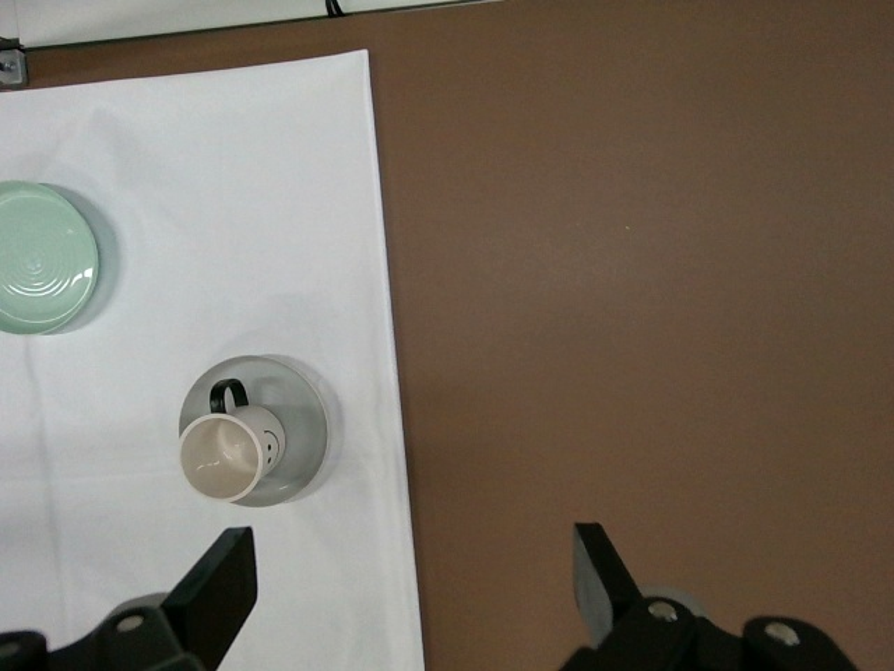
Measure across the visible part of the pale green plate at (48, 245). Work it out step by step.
Real size ≈ 17.3 cm
Opposite edges: (49, 189), (49, 330)
Apparent size = 330 - 189 = 141 px
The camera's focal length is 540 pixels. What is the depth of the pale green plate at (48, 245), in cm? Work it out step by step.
Distance = focal length · real size / apparent size = 540 · 17.3 / 141 = 66.3 cm
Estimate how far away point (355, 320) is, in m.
0.651
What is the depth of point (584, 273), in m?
0.631
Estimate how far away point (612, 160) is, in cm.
62.4
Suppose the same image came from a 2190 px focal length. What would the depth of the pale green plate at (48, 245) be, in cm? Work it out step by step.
Distance = focal length · real size / apparent size = 2190 · 17.3 / 141 = 268.7 cm
